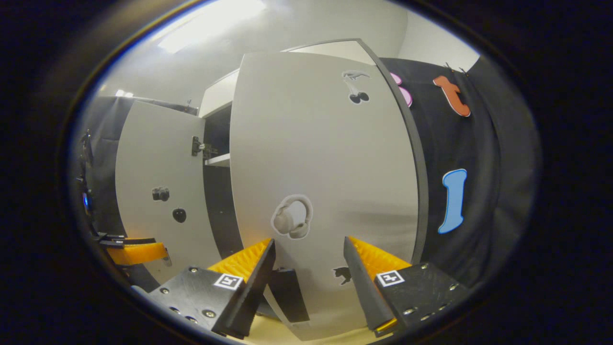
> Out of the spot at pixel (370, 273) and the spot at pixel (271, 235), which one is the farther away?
My answer is the spot at pixel (271, 235).
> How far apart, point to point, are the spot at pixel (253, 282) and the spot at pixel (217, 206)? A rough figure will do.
~394 millimeters
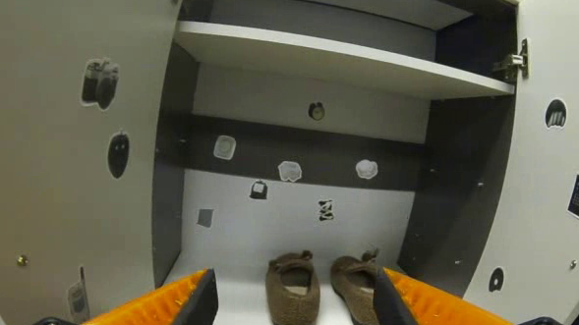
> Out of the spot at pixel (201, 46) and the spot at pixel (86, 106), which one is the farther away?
My answer is the spot at pixel (201, 46).
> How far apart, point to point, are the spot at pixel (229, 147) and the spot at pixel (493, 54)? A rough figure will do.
~509 millimeters
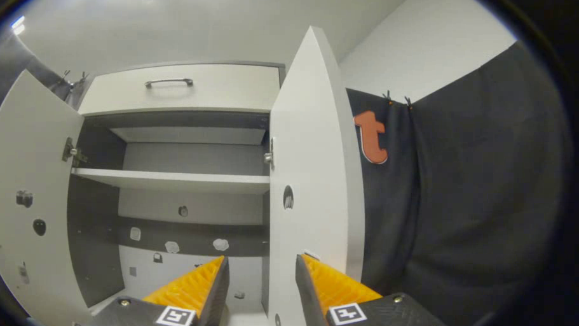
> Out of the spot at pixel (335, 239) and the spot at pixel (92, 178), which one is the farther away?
My answer is the spot at pixel (92, 178).
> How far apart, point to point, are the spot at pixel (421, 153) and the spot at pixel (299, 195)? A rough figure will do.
~934 millimeters
